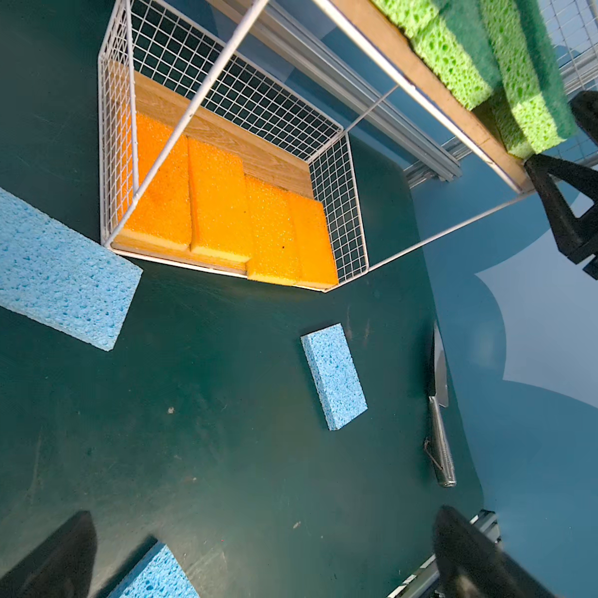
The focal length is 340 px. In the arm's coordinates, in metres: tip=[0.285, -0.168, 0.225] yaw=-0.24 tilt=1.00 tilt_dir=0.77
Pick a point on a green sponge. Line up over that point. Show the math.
Green sponge: pixel (516, 32)
Spot straight below the gripper: (85, 468)
Gap right in the picture ≈ 0.124 m
Gap up in the picture ≈ 0.221 m
Picture right, in the arm's axes = (cos(yaw), sin(yaw)) = (cos(-0.24), sin(-0.24)) = (0.971, -0.238)
Picture up, in the arm's axes = (-sin(yaw), cos(yaw)) = (0.238, 0.971)
Move = gap right * picture right + gap up * picture up = 0.124 * (0.971, -0.238) + 0.221 * (0.238, 0.971) = (0.173, 0.185) m
Target = tip + move = (0.285, -0.168) + (0.173, 0.185) = (0.458, 0.017) m
Distance to move = sqrt(0.173^2 + 0.185^2) = 0.253 m
Already lined up (within 0.02 m)? 0.253 >= 0.02, so no
